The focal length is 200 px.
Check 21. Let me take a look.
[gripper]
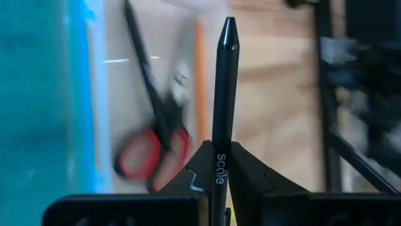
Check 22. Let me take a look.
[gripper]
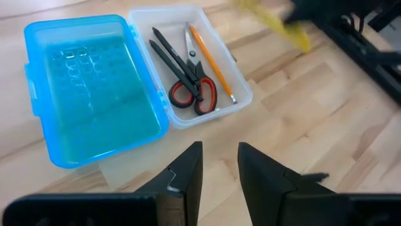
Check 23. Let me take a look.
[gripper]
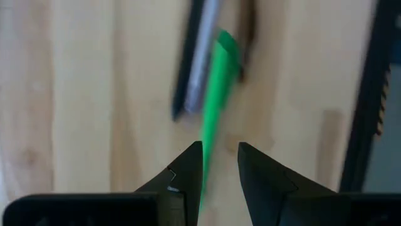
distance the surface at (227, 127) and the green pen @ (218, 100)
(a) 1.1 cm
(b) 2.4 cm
b

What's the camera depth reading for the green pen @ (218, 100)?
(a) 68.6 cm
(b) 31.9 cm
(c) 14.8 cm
c

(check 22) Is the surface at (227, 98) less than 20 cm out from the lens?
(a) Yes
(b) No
b

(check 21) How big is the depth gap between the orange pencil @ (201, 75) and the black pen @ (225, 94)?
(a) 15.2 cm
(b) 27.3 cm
a

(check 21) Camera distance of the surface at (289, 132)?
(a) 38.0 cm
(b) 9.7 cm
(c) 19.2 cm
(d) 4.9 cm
a

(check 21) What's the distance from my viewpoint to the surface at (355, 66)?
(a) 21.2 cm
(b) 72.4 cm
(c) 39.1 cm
c

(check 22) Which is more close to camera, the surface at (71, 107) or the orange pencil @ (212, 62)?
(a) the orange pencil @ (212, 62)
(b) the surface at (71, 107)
b

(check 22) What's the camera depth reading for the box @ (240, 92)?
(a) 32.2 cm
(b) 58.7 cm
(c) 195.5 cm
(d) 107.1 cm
a

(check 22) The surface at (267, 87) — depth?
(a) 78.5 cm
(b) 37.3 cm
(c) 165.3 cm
b

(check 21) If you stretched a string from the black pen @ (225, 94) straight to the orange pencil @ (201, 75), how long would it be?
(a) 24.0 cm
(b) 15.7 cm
b

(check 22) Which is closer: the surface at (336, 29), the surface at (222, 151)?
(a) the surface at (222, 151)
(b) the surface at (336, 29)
a

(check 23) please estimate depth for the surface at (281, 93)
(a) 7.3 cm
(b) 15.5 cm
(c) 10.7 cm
b

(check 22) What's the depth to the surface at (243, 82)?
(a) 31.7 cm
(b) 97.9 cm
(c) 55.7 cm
a

